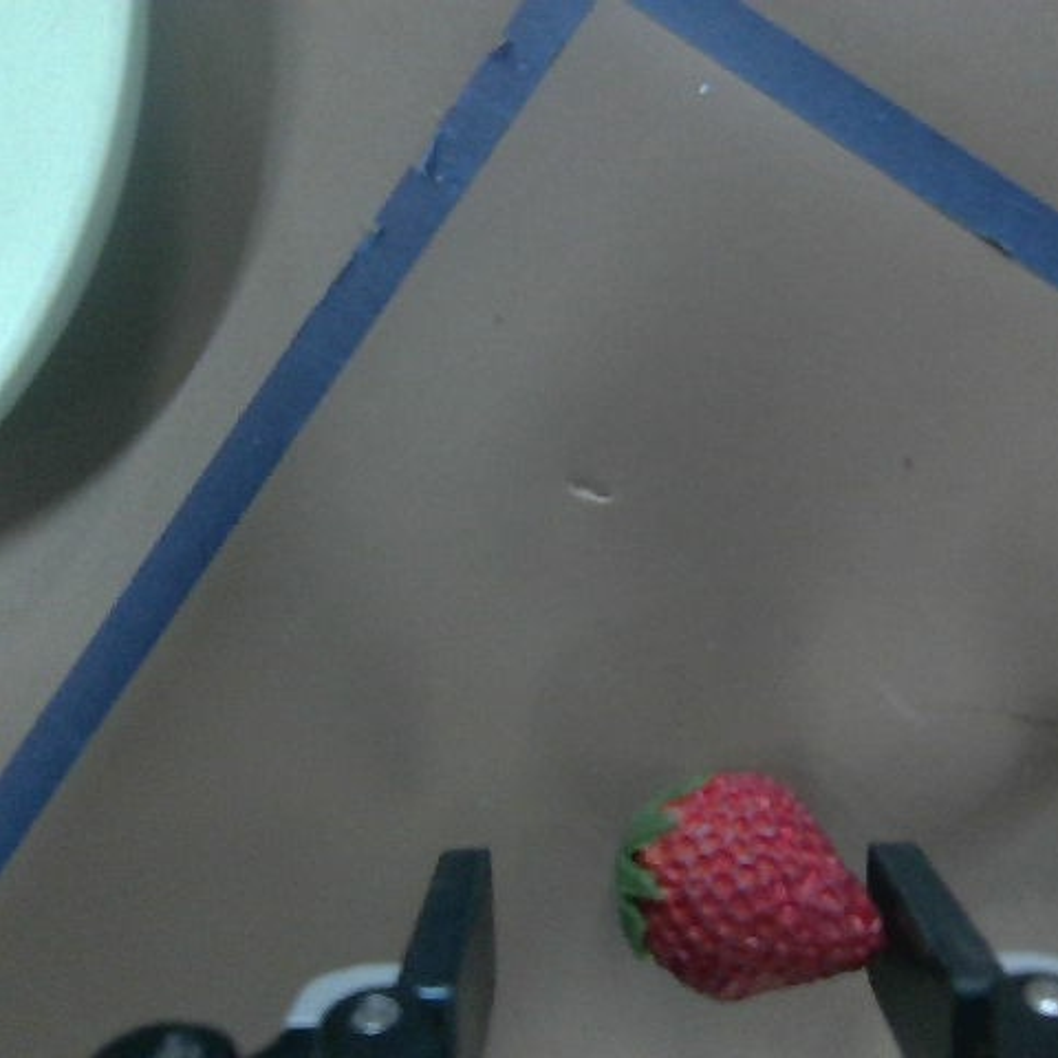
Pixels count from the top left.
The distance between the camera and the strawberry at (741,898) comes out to 140 millimetres.
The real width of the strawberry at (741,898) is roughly 32 millimetres.
